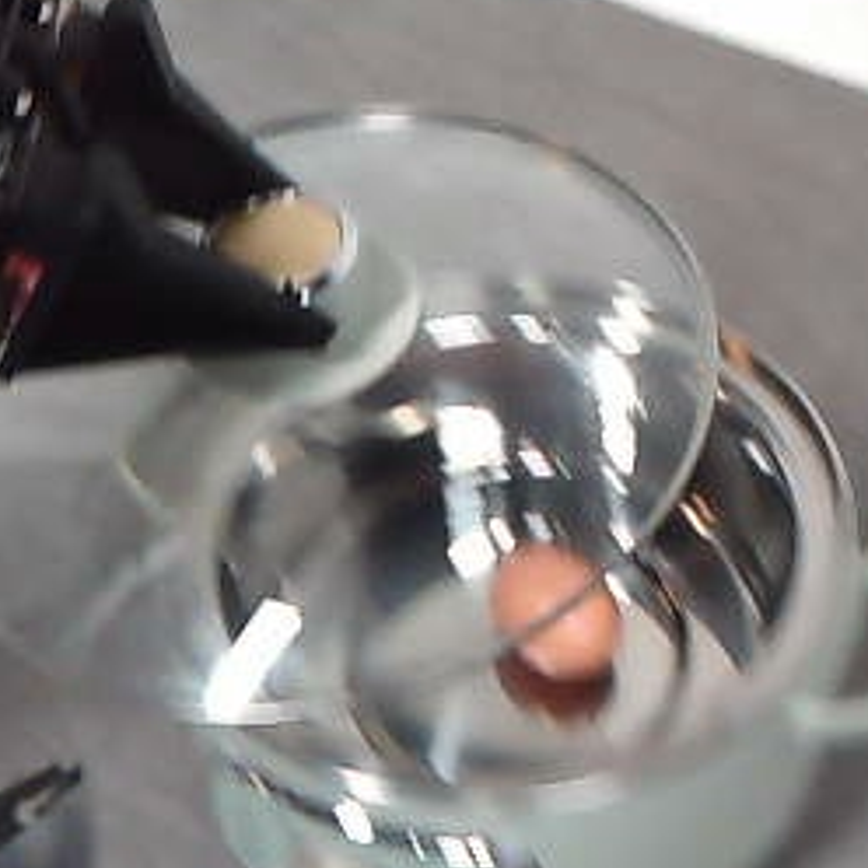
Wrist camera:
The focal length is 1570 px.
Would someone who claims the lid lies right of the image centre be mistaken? yes
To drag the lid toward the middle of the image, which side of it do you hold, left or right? right
